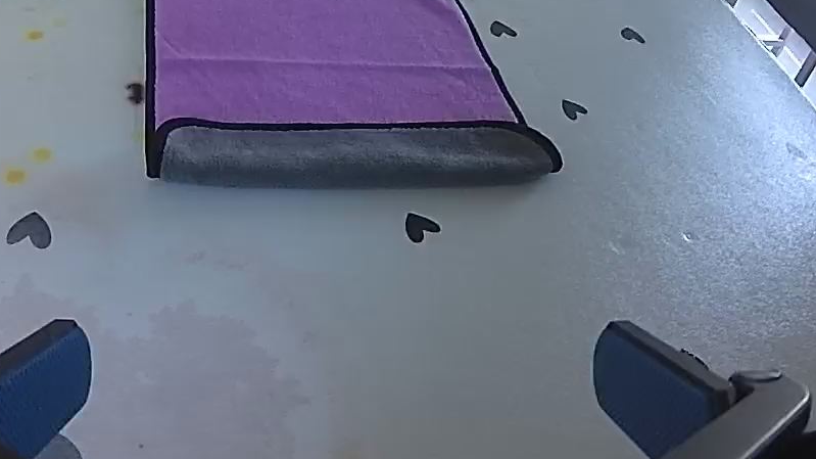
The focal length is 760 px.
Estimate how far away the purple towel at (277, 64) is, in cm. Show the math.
Actual span ~ 29.2 cm
Edge pixels: (148, 64), (491, 64)
Span in pixels = 491 - 148 = 343 px
Depth = focal length * actual span / span in pixels = 760 * 29.2 / 343 = 64.7 cm
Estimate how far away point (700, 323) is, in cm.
48.9
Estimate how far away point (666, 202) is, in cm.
57.6
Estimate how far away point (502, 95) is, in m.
0.629
